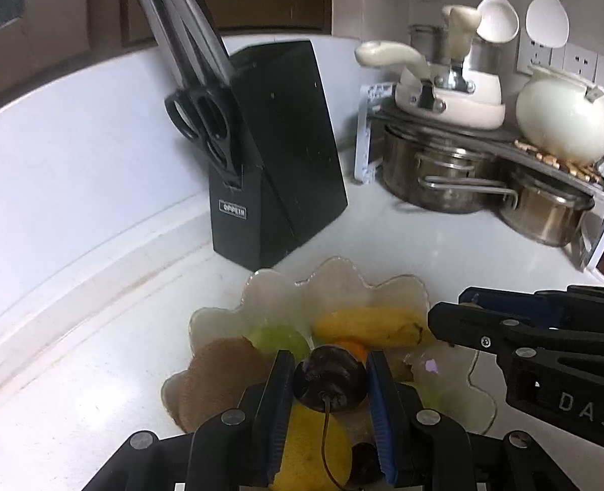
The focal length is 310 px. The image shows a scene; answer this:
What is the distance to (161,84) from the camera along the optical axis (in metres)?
0.268

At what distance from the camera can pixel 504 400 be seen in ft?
0.620

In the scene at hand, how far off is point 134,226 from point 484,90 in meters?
0.472

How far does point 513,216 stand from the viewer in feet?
1.268

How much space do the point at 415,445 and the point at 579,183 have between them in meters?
0.400

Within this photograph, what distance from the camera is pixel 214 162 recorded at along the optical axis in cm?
28.6

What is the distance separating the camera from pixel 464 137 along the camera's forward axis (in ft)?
1.165

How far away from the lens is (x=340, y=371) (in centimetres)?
10.2

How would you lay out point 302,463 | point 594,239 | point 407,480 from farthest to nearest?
point 594,239 → point 302,463 → point 407,480

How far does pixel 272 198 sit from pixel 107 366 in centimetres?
22.9

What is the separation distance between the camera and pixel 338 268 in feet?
0.787

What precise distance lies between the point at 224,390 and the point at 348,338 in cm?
10.8

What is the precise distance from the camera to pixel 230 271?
1.109ft

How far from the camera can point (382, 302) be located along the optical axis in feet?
0.750

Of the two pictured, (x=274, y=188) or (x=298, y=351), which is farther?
(x=274, y=188)

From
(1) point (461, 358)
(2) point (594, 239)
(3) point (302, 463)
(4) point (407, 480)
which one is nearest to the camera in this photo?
(4) point (407, 480)

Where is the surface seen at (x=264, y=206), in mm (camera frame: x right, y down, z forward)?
(-35, -37, 292)

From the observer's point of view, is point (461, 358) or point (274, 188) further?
point (274, 188)

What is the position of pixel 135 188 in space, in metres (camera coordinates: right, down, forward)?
(-0.181, -0.065, 0.299)

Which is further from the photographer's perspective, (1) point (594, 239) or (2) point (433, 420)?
(1) point (594, 239)

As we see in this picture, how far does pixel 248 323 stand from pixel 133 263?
0.602 ft

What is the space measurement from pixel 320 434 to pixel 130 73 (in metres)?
0.337

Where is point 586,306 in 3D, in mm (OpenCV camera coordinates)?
(132, 24, 97)
